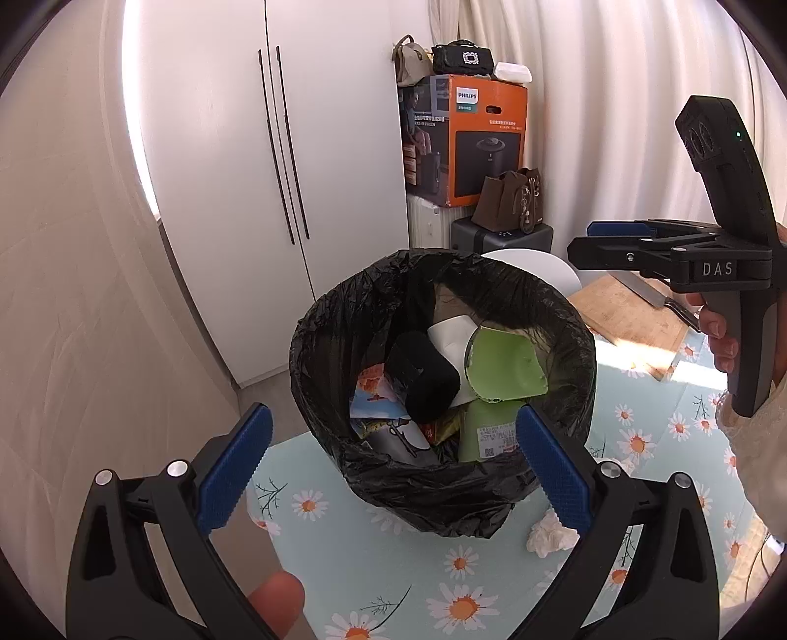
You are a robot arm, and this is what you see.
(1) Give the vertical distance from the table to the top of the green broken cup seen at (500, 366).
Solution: 5.5 inches.
